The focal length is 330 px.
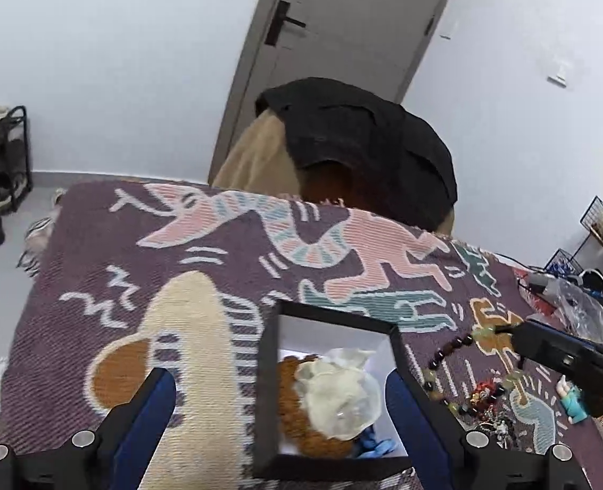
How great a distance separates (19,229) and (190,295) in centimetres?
146.2

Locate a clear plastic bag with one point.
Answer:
(343, 392)

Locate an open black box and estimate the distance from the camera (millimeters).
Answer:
(268, 383), 195 millimeters

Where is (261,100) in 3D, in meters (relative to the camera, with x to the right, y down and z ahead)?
(-0.078, -0.306, 0.639)

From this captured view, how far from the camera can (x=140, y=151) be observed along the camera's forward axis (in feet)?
4.88

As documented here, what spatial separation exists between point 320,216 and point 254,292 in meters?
0.16

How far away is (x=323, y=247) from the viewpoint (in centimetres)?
41.2

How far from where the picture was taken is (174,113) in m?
1.42

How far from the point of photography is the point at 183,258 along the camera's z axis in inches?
12.24

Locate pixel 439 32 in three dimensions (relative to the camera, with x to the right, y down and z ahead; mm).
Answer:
(741, -1146, 1364)

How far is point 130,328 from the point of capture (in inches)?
8.96

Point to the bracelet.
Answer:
(452,347)

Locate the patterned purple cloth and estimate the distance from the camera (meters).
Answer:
[74, 296], 0.223 meters

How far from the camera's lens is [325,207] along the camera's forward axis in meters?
0.44

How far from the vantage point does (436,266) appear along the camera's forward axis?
1.612 ft

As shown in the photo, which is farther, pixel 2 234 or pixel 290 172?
pixel 2 234

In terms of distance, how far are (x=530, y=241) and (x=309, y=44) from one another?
4.144ft

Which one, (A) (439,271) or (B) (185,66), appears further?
(B) (185,66)

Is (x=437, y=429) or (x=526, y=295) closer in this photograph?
(x=437, y=429)

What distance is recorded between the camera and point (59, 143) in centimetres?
128.0

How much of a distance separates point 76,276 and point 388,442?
285mm
